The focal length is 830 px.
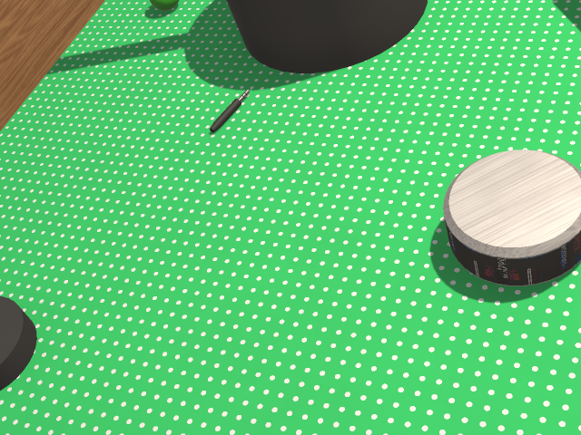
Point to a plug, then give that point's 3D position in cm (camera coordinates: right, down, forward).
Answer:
(228, 112), at (-4.9, -8.3, 65.9)

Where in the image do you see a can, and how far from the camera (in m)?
(519,217), 0.474 m

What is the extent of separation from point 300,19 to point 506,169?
0.217 metres

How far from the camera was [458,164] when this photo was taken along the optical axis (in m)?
0.562

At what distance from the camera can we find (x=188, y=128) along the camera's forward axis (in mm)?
669

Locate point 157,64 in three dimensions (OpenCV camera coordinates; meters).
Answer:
(-0.119, -0.137, 0.743)

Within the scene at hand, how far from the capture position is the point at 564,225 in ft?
1.515

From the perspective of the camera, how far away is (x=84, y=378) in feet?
1.732

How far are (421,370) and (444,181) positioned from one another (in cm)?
14.5

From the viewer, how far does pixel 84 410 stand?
1.676 ft

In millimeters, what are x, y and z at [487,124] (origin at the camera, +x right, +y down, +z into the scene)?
(138, -65, 580)

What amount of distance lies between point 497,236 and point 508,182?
0.042 metres

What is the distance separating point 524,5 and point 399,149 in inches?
6.90

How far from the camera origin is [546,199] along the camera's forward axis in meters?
0.477

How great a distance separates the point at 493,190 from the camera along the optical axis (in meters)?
0.492

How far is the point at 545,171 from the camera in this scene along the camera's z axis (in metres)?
0.491
